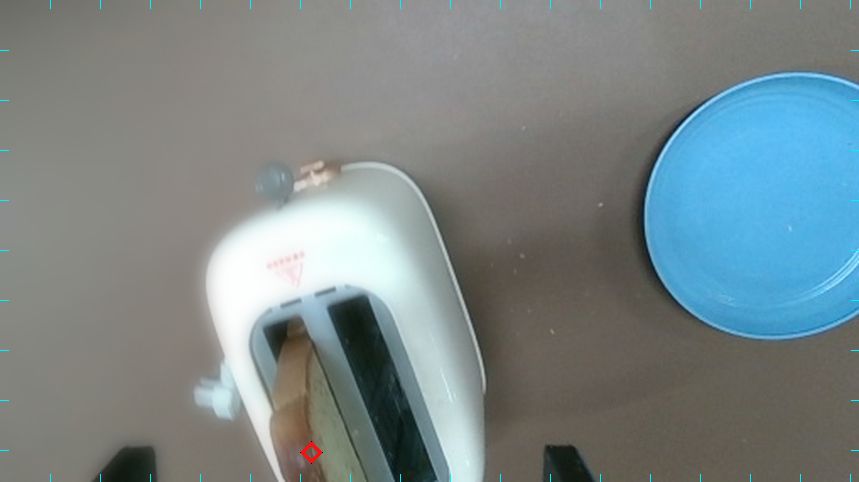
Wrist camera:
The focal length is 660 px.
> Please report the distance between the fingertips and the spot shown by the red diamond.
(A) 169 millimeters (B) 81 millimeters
(A)
